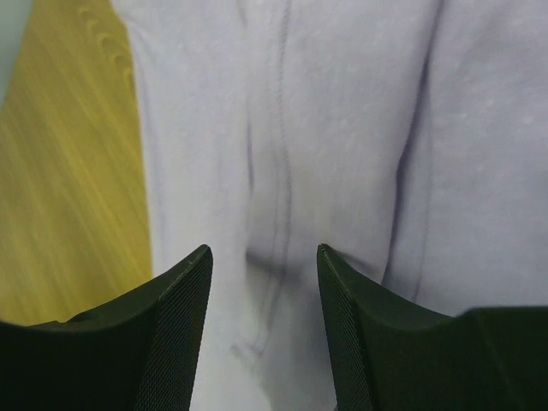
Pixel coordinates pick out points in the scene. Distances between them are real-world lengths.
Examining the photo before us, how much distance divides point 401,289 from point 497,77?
86 mm

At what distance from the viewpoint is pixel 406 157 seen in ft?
0.438

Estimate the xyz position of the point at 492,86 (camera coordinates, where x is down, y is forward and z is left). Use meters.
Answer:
(-0.042, 0.116, -0.076)

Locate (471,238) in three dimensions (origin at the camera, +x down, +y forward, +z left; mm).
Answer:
(11, 122, -71)

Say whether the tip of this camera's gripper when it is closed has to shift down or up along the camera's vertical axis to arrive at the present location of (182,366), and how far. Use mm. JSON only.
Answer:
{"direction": "down", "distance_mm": 30}

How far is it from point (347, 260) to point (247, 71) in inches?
4.32

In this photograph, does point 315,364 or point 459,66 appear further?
point 315,364

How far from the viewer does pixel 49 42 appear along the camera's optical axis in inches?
12.07

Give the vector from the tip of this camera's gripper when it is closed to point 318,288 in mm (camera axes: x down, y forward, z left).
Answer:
(18, 7, -25)

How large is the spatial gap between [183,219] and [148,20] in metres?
0.136

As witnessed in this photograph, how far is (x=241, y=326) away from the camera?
0.185 m

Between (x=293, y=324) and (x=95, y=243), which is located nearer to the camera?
(x=293, y=324)

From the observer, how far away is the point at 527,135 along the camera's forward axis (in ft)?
0.365

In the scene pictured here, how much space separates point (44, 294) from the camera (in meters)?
0.335

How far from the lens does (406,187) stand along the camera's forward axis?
134 millimetres

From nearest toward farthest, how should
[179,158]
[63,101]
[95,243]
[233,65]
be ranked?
[233,65] < [179,158] < [95,243] < [63,101]

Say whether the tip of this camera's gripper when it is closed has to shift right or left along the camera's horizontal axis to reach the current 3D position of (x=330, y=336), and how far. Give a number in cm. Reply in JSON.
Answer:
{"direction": "right", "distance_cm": 2.5}

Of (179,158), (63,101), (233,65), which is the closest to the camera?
(233,65)

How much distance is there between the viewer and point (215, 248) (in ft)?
0.638

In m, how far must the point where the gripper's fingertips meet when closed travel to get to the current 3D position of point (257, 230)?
0.029

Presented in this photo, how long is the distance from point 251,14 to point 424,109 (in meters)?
0.105

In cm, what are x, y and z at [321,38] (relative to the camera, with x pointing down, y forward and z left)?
(-7.6, 15.0, -2.0)

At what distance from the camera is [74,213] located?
291 millimetres

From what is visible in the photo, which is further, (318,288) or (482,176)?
(318,288)

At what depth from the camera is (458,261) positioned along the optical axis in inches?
4.89

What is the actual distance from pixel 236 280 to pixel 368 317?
12.2 centimetres

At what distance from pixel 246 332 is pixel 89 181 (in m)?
0.186
